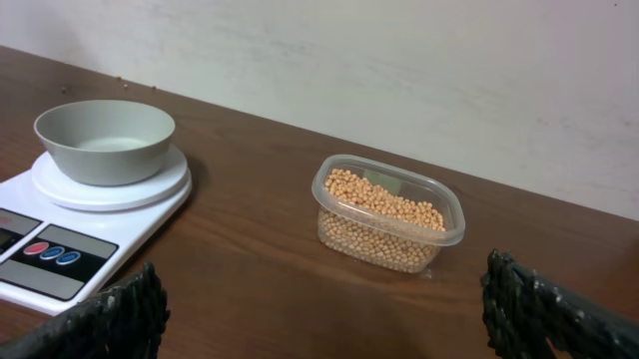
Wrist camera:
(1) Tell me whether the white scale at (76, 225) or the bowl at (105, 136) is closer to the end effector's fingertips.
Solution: Looks like the white scale.
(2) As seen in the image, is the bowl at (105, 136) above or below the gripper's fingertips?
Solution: The bowl at (105, 136) appears above the gripper's fingertips in the image.
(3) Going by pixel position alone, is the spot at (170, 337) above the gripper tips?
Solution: No.
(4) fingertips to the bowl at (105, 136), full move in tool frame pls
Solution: Shift 24.1 cm left, 3.7 cm down and 27.8 cm forward.
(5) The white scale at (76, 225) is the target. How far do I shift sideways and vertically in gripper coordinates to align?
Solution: It's 21.1 cm left and 8.4 cm down.
